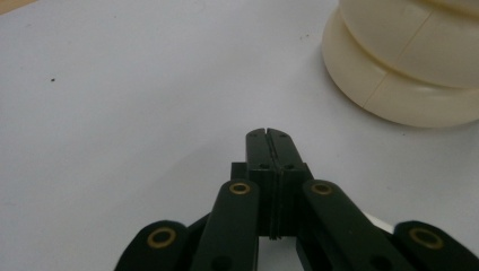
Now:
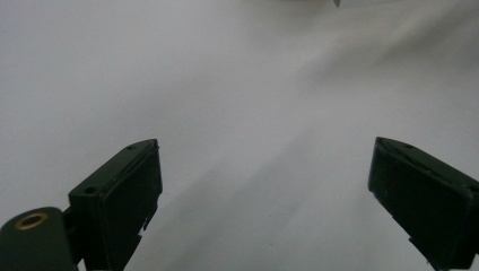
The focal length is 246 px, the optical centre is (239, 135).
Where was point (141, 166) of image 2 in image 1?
on the gripper
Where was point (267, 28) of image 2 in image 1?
[396, 197]
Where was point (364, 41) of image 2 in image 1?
out of view
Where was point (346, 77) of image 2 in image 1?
out of view
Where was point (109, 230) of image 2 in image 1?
on the gripper
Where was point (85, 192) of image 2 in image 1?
on the gripper
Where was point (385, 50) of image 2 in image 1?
out of view
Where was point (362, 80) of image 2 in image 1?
out of view
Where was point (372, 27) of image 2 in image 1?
out of view
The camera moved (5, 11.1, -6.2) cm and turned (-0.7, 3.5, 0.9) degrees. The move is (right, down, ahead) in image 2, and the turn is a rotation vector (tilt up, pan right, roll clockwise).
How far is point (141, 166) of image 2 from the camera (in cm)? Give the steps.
In image 1: it moves with the camera, so can't triangulate
Estimated depth ~ 7.9 cm
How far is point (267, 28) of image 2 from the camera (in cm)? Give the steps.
In image 1: (396, 197)
Lens distortion: small
With the camera's turn undone = (396, 197) rotated by (0.7, -3.5, -0.9) degrees = (376, 189)
Parallax in y = 189 - 28 = 161 px
Pixels from centre = 189 - 135 = 54 px
Depth = (focal length * move down - pixels from centre * move ahead) / parallax = (246 * 11.1 - 54 * (-6.2)) / 161 = (2730.6 - (-334.8)) / 161 = 3065.4 / 161 = 19.0 cm
